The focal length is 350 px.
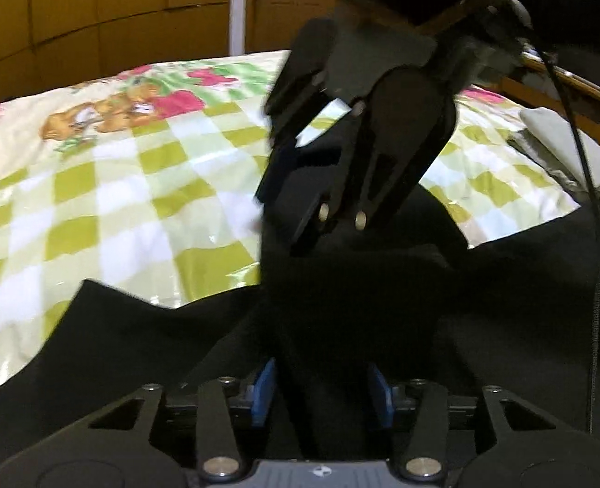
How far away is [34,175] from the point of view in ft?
1.158

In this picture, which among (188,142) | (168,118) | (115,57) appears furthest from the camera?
(115,57)

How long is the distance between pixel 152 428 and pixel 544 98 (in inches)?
64.59

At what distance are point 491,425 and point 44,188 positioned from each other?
0.445 m

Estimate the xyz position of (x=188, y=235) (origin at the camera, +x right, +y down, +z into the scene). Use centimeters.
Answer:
(-8.4, -0.8, 25.2)

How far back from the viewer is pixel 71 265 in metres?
0.228

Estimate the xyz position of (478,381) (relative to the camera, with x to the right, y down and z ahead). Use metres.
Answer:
(0.093, 0.069, 0.153)

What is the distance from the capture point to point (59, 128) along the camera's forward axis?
51.8 cm

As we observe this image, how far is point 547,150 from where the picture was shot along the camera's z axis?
1.463ft

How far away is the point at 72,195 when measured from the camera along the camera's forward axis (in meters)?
0.311

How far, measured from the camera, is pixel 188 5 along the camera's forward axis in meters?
1.666

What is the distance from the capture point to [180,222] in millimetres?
267

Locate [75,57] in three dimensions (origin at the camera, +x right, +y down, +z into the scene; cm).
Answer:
(-131.3, -113.2, 149.5)

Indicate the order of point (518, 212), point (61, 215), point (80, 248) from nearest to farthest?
point (80, 248) < point (61, 215) < point (518, 212)

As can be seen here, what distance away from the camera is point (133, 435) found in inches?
2.47

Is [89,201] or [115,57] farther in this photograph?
[115,57]

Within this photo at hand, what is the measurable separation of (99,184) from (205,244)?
182 millimetres

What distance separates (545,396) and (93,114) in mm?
753

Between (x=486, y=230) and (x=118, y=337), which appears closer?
(x=118, y=337)

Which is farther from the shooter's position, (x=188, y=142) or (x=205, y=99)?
(x=205, y=99)

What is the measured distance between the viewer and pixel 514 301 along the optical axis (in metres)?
0.203

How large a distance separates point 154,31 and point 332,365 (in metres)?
2.213

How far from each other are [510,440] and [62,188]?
42.7 cm
